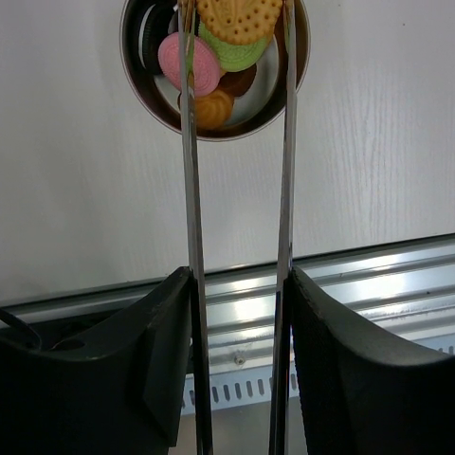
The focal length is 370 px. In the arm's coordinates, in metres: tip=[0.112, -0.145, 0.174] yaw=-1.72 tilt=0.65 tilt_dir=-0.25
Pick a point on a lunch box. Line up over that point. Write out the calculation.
Lunch box: at (232, 136)
Spot straight below the gripper: (226, 207)
Gap right in the image ≈ 0.004 m
Gap up in the image ≈ 0.058 m
Image right, in the arm's axes = (cos(yaw), sin(yaw)) = (cos(-1.72), sin(-1.72)) = (-0.149, -0.989)
Image up, in the arm's axes = (-sin(yaw), cos(yaw)) = (0.989, -0.149)
Move = gap right × image right + gap up × image up = 0.004 × (-0.149, -0.989) + 0.058 × (0.989, -0.149) = (0.057, -0.013) m
Goal = tip + move = (0.112, -0.145) + (0.057, -0.013) = (0.169, -0.158) m
Distance to move = √(0.057² + (-0.013)²) = 0.058 m
Already lined up (within 0.02 m)? 0.058 ≥ 0.02, so no
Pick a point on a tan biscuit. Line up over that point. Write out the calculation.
Tan biscuit: at (239, 20)
Spot straight below the gripper: (226, 207)
Gap right in the image ≈ 0.008 m
Gap up in the image ≈ 0.125 m
Image right, in the arm's axes = (cos(yaw), sin(yaw)) = (cos(-1.72), sin(-1.72)) = (-0.149, -0.989)
Image up, in the arm's axes = (-sin(yaw), cos(yaw)) = (0.989, -0.149)
Move = gap right × image right + gap up × image up = 0.008 × (-0.149, -0.989) + 0.125 × (0.989, -0.149) = (0.122, -0.027) m
Goal = tip + move = (0.112, -0.145) + (0.122, -0.027) = (0.234, -0.172) m
Distance to move = √(0.122² + (-0.027)²) = 0.125 m
Already lined up (within 0.02 m)? 0.125 ≥ 0.02, so no
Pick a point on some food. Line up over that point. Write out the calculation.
Food: at (205, 70)
Spot straight below the gripper: (226, 207)
Gap right in the image ≈ -0.014 m
Gap up in the image ≈ 0.099 m
Image right, in the arm's axes = (cos(yaw), sin(yaw)) = (cos(-1.72), sin(-1.72)) = (-0.149, -0.989)
Image up, in the arm's axes = (-sin(yaw), cos(yaw)) = (0.989, -0.149)
Move = gap right × image right + gap up × image up = -0.014 × (-0.149, -0.989) + 0.099 × (0.989, -0.149) = (0.100, -0.001) m
Goal = tip + move = (0.112, -0.145) + (0.100, -0.001) = (0.212, -0.146) m
Distance to move = √(0.100² + (-0.001)²) = 0.100 m
Already lined up (within 0.02 m)? 0.100 ≥ 0.02, so no
